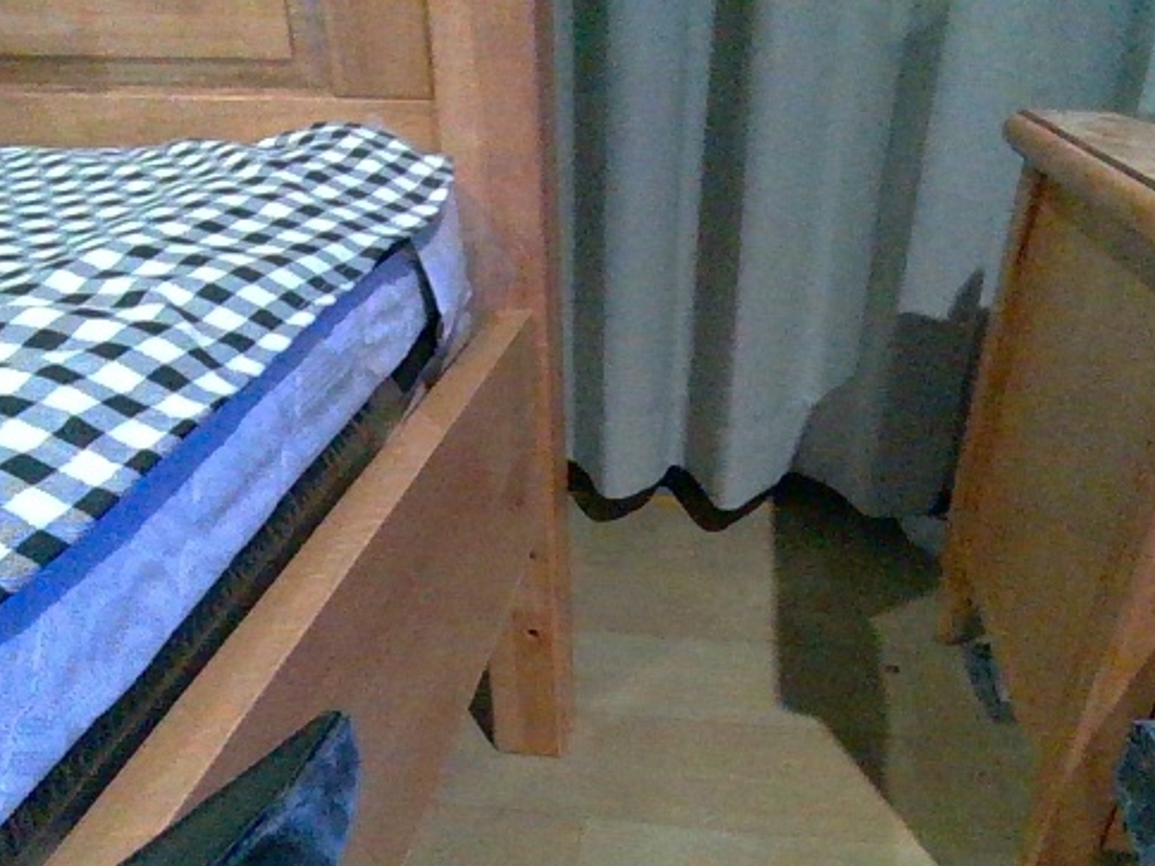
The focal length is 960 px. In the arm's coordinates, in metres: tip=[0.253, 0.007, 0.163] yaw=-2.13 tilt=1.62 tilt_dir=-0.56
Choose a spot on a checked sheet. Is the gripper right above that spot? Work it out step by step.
Checked sheet: pixel (103, 325)
Where the gripper would land: below the image
Offset right in the image: about -0.171 m
Offset up in the image: about 0.206 m
Image right, in the arm's axes = (cos(yaw), sin(yaw)) = (cos(-2.13), sin(-2.13)) = (-0.531, -0.848)
Image up, in the arm's axes = (-sin(yaw), cos(yaw)) = (0.848, -0.531)
Move = offset right * image right + offset up * image up = -0.171 * (-0.531, -0.848) + 0.206 * (0.848, -0.531) = (0.265, 0.036) m
Goal = tip + move = (0.253, 0.007) + (0.265, 0.036) = (0.518, 0.043) m
Length of the move = sqrt(0.265^2 + 0.036^2) = 0.267 m
Lined up (within 0.02 m)? 0.267 >= 0.02, so no
